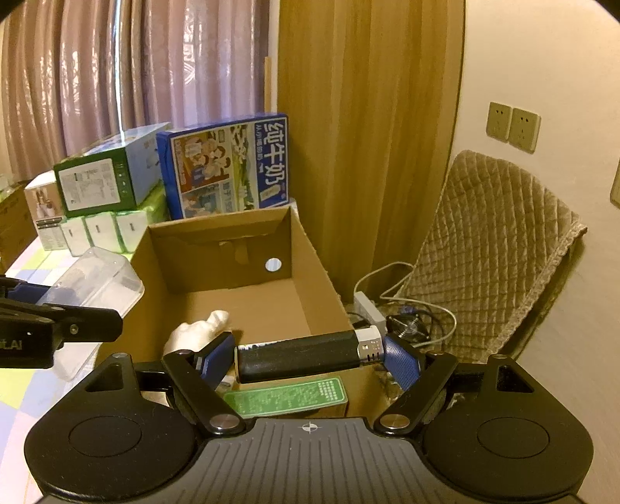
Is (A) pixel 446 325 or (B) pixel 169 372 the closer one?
(B) pixel 169 372

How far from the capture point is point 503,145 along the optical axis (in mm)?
526

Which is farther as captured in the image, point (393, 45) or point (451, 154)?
point (451, 154)

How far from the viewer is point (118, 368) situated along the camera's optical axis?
0.236ft

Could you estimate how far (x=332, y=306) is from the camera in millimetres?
264

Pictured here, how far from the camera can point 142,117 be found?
1182mm

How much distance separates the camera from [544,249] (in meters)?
0.389

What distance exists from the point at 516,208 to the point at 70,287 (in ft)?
2.187

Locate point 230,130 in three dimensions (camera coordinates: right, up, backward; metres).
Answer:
(-0.155, 0.272, -0.514)

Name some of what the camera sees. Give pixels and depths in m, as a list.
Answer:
- green packet [286, 395]: 0.249 m
- black lighter [298, 355]: 0.133 m

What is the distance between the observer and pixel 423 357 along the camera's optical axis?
0.097 meters

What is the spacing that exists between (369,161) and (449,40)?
1.446 ft

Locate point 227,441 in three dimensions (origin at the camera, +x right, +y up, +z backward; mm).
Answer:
(-17, -35, -50)

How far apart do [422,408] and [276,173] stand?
644 mm

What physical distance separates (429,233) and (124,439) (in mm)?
846

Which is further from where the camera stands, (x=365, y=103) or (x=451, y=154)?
(x=451, y=154)

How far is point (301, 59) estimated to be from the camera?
55.1cm

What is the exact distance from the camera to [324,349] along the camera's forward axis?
0.136 metres
